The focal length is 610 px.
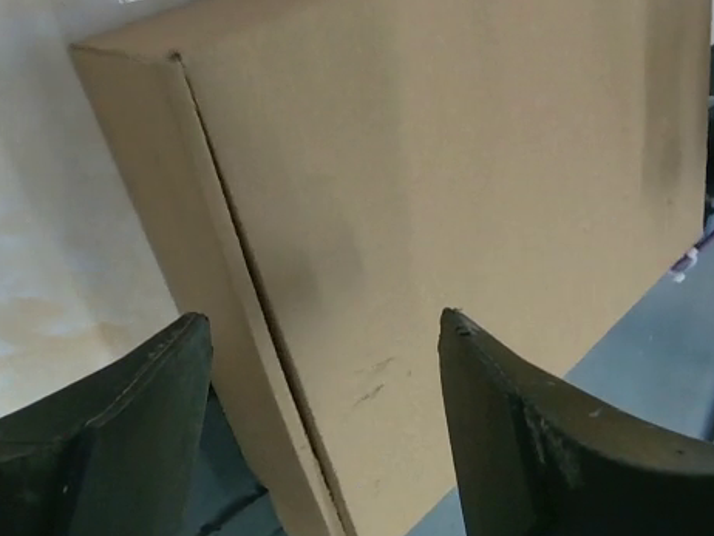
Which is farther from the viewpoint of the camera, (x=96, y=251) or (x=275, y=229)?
(x=96, y=251)

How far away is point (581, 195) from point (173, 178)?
16.4 cm

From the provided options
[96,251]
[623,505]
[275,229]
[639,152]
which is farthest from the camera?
[639,152]

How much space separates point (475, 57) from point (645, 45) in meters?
0.105

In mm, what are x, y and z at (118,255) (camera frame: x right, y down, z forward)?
(-78, -4, 192)

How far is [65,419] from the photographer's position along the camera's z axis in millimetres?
80

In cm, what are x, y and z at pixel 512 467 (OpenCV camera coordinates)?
(2.2, 2.9, 9.0)

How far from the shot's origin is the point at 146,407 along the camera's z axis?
94 millimetres

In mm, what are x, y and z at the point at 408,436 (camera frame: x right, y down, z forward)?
(17, 57, 210)

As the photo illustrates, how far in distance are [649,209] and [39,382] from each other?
26.6 centimetres

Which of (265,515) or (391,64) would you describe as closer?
(391,64)

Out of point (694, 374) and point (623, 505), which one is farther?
point (694, 374)

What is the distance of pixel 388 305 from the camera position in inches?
7.33

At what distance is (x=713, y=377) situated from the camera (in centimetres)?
73.2

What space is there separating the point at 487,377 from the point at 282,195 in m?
0.071

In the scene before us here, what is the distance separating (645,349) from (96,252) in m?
0.504

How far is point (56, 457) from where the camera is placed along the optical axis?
6.4 centimetres

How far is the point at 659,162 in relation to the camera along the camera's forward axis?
0.281 metres

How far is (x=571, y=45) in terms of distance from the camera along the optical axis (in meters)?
0.211

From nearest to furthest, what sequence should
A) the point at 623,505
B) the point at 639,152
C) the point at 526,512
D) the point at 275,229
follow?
the point at 623,505, the point at 526,512, the point at 275,229, the point at 639,152

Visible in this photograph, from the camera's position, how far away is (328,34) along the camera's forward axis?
14.5cm

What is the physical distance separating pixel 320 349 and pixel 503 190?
85 millimetres

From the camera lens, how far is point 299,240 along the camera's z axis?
0.157 m
